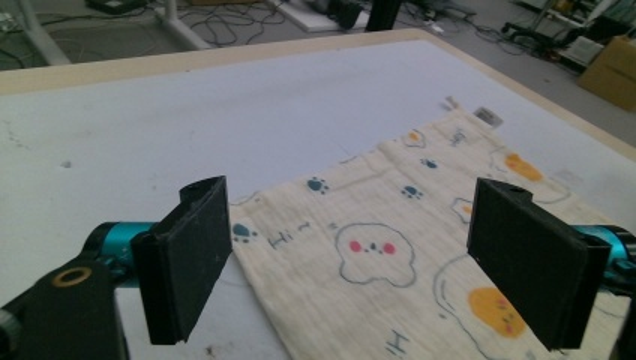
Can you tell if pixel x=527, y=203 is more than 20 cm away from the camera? Nope
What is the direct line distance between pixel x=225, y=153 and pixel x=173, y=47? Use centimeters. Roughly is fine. 164 cm
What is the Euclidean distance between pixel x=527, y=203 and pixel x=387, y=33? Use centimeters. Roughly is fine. 55 cm
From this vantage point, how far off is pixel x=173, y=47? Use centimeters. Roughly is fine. 161 cm
